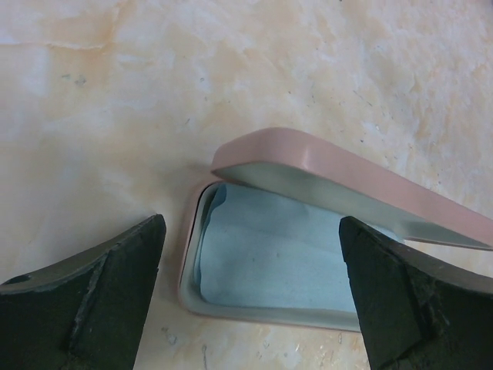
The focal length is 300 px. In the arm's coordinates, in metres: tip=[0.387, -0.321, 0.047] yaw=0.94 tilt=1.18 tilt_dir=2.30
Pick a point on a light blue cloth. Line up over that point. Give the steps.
Light blue cloth: pixel (271, 253)
Going straight down, the gripper lands at: (232, 229)
Gap right in the picture ≈ 0.029 m
Gap up in the picture ≈ -0.014 m
Picture right, in the arm's axes = (cos(yaw), sin(yaw)) = (cos(0.94), sin(0.94)) = (0.590, 0.808)
Picture up, in the arm's axes = (-sin(yaw), cos(yaw)) = (-0.808, 0.590)
Move = gap right × picture right + gap up × picture up = 0.029 × (0.590, 0.808) + (-0.014) × (-0.808, 0.590) = (0.028, 0.015) m
New position = tip + move = (0.387, -0.321) + (0.028, 0.015) = (0.415, -0.306) m
Length of the move = √(0.028² + 0.015²) = 0.032 m
Lined up already (within 0.02 m)? 0.032 ≥ 0.02, so no
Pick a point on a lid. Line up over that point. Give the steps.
Lid: pixel (288, 162)
Going straight down, the gripper lands at: (232, 229)
Gap right in the picture ≈ -0.012 m (as if seen from straight overhead; perspective puts the point's pixel right of the landing spot)
Gap up in the picture ≈ 0.013 m
Picture right, in the arm's axes = (cos(yaw), sin(yaw)) = (cos(0.94), sin(0.94)) = (0.590, 0.808)
Picture up, in the arm's axes = (-sin(yaw), cos(yaw)) = (-0.808, 0.590)
Move = gap right × picture right + gap up × picture up = -0.012 × (0.590, 0.808) + 0.013 × (-0.808, 0.590) = (-0.018, -0.002) m
New position = tip + move = (0.387, -0.321) + (-0.018, -0.002) = (0.369, -0.323) m
Length of the move = √((-0.018)² + (-0.002)²) = 0.018 m
Lined up already (within 0.02 m)? 0.018 < 0.02, so yes
